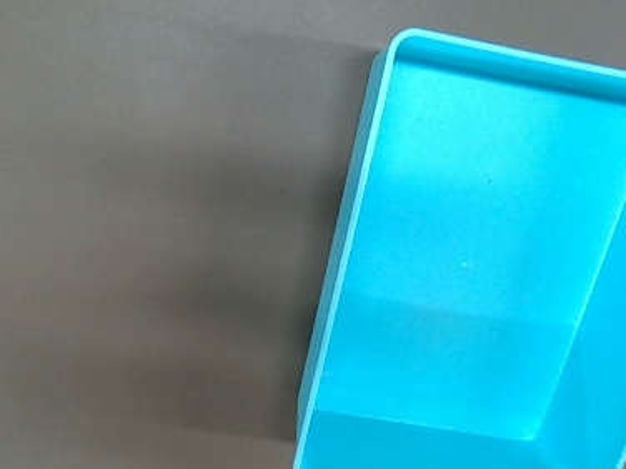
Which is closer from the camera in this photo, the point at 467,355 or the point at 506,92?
the point at 506,92

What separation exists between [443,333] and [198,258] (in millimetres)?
215

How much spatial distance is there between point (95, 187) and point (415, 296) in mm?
272

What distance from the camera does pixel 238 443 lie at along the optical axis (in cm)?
56.1

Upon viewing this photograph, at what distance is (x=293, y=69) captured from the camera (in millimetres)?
485

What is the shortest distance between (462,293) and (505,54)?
0.692 ft

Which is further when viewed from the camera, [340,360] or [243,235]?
[340,360]

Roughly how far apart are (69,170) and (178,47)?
12.5cm

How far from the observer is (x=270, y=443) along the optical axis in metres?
0.56

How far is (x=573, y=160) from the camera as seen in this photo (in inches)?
20.51

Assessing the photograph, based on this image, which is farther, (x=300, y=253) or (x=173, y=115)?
(x=300, y=253)

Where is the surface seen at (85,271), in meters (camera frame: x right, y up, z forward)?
(-0.184, -0.030, 0.508)

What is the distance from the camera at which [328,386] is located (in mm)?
555

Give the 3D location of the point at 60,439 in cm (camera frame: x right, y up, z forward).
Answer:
(-22.5, -18.3, 54.5)

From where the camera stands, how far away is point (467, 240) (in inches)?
20.88

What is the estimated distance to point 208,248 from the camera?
51.3 cm

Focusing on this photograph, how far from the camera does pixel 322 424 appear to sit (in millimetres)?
541

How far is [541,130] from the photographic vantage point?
1.682 feet

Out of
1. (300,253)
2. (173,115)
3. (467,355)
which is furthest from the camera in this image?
(467,355)

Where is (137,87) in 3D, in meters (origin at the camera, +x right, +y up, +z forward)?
(-0.130, 0.108, 0.477)

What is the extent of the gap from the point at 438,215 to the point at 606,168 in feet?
0.44

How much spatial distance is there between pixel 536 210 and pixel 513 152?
0.170ft

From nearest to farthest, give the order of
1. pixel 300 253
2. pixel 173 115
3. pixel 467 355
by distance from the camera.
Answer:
pixel 173 115 → pixel 300 253 → pixel 467 355
